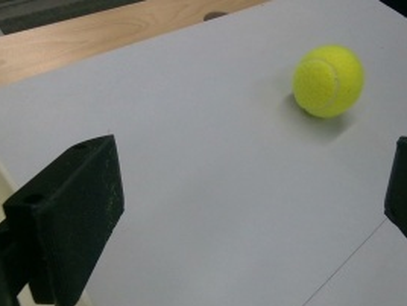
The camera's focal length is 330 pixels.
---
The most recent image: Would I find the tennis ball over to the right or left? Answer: Right
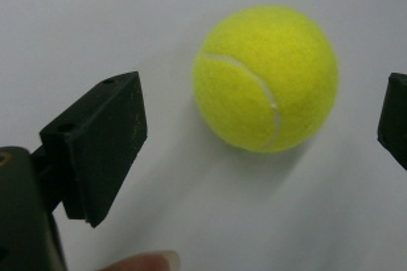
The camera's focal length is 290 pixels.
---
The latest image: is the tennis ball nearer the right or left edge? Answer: Right
